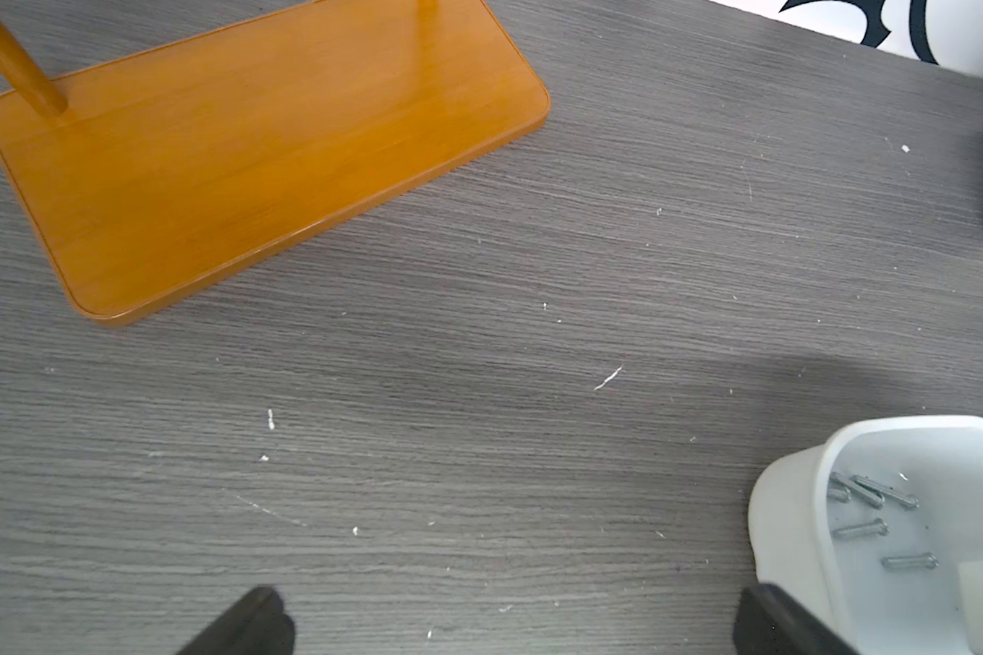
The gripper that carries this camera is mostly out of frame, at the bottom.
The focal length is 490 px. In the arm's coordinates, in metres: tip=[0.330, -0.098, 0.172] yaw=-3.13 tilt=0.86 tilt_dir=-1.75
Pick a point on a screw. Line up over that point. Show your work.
Screw: at (899, 563)
Going straight down, the gripper lands at: (430, 574)
Gap right in the image ≈ 0.281 m
Gap up in the image ≈ 0.003 m
Image right, in the arm's axes = (cos(yaw), sin(yaw)) = (cos(-3.13), sin(-3.13)) = (-1.000, -0.012)
Image up, in the arm's axes = (-sin(yaw), cos(yaw)) = (0.012, -1.000)
Move = gap right × image right + gap up × image up = 0.281 × (-1.000, -0.012) + 0.003 × (0.012, -1.000) = (-0.281, -0.006) m
Target = tip + move = (0.330, -0.098) + (-0.281, -0.006) = (0.049, -0.104) m
Length of the move = √((-0.281)² + (-0.006)²) = 0.281 m
Lined up already (within 0.02 m)? 0.281 ≥ 0.02, so no
